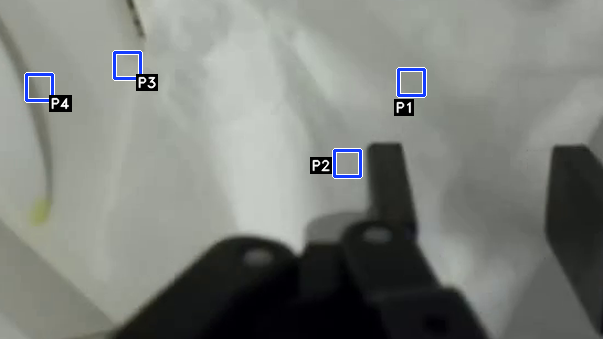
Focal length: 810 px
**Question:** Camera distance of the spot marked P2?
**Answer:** The camera is 19.0 centimetres from the spot marked P2.

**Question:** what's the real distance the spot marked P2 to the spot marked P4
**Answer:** About 7.4 centimetres apart.

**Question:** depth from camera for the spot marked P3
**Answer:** Roughly 18.9 centimetres from the viewpoint.

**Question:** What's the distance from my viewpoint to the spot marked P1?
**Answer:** About 18.3 centimetres.

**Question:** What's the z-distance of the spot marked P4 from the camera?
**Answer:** Around 19.1 centimetres.

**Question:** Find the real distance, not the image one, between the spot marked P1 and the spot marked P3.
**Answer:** Around 6.6 centimetres.

